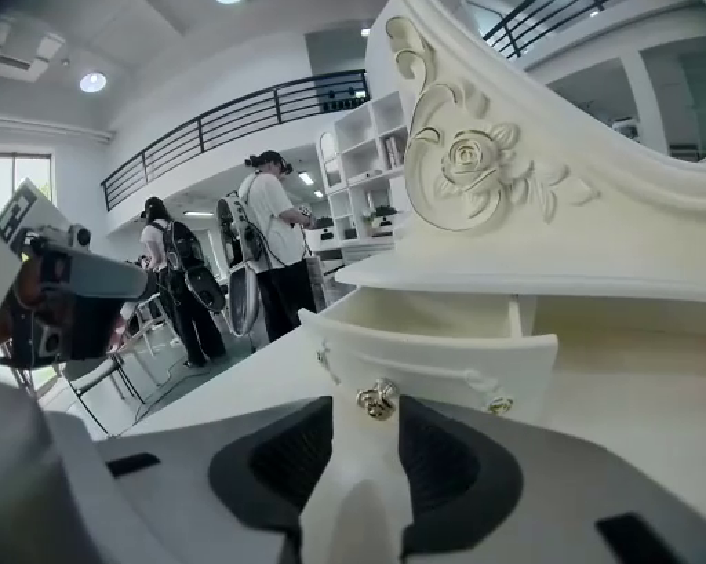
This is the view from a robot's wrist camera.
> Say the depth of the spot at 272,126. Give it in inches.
Around 115.0 inches.
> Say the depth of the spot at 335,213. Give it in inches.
Around 84.7 inches.
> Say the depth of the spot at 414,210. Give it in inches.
Around 10.1 inches.
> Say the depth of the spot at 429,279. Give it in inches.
Around 5.6 inches.
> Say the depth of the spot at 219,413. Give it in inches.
Around 6.4 inches.
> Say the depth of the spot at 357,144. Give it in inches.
Around 65.6 inches.
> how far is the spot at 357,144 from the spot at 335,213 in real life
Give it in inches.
I'd say 28.5 inches.
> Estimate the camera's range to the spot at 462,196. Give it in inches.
Roughly 8.5 inches.
